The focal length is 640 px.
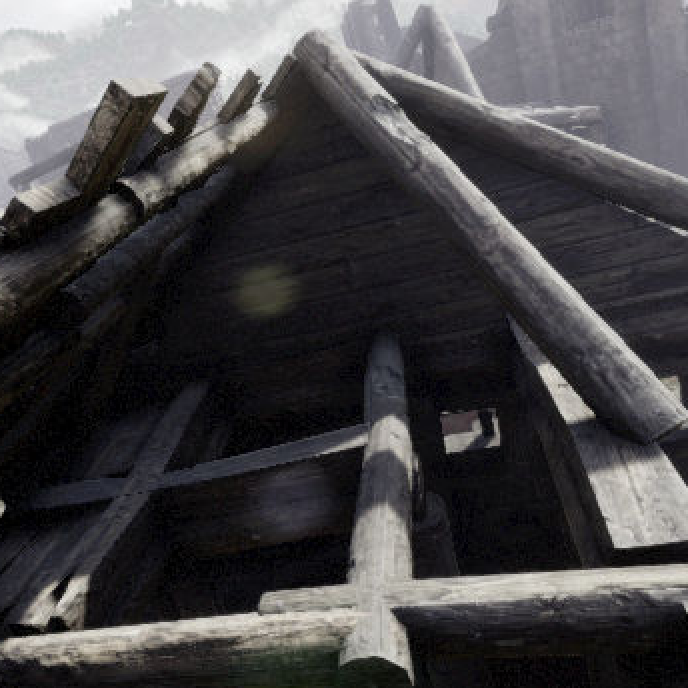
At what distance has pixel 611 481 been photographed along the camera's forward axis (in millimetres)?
4173

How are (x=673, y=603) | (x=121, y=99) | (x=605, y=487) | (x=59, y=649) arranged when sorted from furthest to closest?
1. (x=605, y=487)
2. (x=59, y=649)
3. (x=673, y=603)
4. (x=121, y=99)

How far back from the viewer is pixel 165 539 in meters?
5.56

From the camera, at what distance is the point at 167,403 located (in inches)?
305

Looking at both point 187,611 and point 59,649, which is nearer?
point 59,649

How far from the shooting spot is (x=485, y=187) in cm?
699

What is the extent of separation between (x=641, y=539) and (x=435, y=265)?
416 centimetres

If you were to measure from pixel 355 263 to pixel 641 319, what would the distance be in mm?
3171

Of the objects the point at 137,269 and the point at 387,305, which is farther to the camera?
the point at 387,305

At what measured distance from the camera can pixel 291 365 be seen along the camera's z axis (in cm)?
765

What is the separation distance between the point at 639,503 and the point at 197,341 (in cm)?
537

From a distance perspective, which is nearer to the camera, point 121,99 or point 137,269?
point 121,99

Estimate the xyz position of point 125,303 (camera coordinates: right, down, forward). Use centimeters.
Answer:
(-181, -33, 511)

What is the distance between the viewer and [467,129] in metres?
6.66

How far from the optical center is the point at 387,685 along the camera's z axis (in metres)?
3.24

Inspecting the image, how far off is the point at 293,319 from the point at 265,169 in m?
1.74

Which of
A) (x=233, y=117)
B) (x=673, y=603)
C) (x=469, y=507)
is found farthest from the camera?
(x=469, y=507)

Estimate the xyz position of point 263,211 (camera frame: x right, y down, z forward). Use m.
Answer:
(-0.94, -1.48, 7.23)

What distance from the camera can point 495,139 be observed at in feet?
21.9

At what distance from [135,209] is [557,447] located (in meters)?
3.84

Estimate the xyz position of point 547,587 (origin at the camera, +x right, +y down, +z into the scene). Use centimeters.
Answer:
(104, 127, 340)

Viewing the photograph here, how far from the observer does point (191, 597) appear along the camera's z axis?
5754mm

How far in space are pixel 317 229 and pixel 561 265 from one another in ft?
8.69
